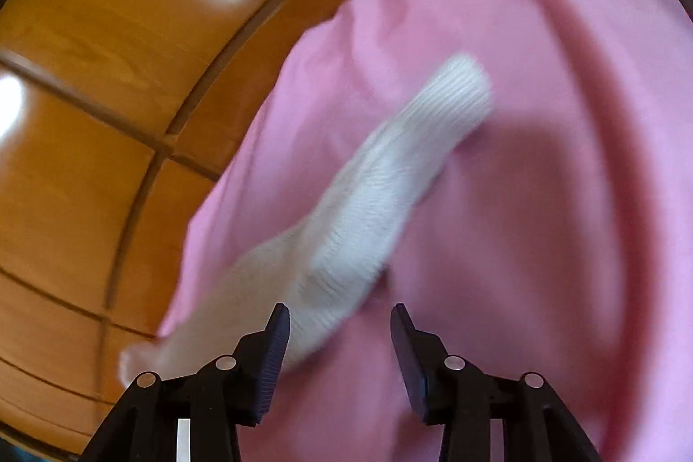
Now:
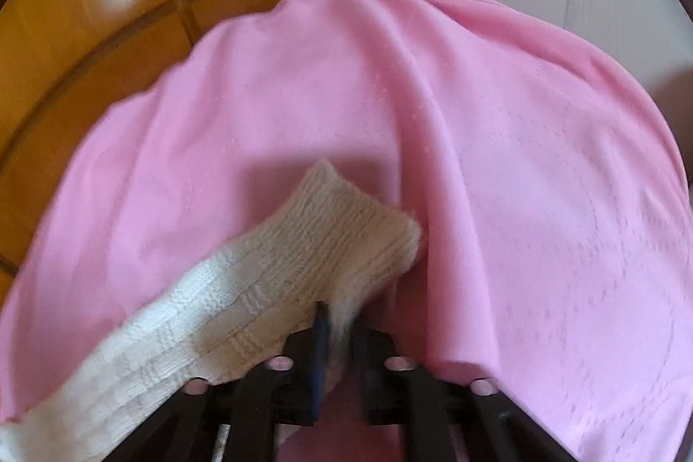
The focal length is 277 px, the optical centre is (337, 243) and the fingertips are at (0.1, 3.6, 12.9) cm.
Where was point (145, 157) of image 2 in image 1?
[357, 44]
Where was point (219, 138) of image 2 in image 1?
[413, 20]
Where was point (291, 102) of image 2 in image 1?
out of view
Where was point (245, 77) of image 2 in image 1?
out of view
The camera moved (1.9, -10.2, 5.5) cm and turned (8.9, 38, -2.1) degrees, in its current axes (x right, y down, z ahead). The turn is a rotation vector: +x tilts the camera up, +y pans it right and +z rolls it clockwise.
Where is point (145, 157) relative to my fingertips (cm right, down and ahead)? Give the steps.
Same point in image 1: (357, 44)
Lens distortion: too large to triangulate
Depth by eye ~ 17.0 cm
Right of the camera ~ -15.0 cm
Down from the camera ~ -6.7 cm
Offset = (right, down, depth) - fingertips = (-15.0, -6.7, 17.0) - (0.1, 3.6, 12.9) = (-15.1, -10.3, 4.1) cm
Would closing now pinch that exact spot? no
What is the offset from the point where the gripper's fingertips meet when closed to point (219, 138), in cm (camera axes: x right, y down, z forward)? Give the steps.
Same point in image 1: (413, 20)
Lens distortion: too large to triangulate
Depth by eye ~ 16.9 cm
Right of the camera ~ -8.2 cm
Down from the camera ~ -7.3 cm
Offset = (right, down, depth) - fingertips = (-8.2, -7.3, 16.9) - (0.1, 3.6, 12.9) = (-8.3, -10.9, 4.0) cm
Would closing now pinch that exact spot? no
